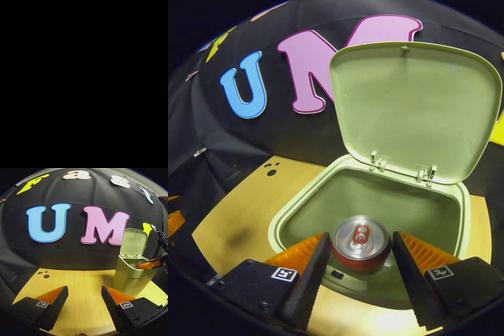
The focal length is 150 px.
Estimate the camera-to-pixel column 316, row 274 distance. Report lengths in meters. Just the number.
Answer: 0.08
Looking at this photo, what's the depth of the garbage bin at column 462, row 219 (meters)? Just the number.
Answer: 0.11
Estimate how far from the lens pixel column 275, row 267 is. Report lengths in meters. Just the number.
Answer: 0.07
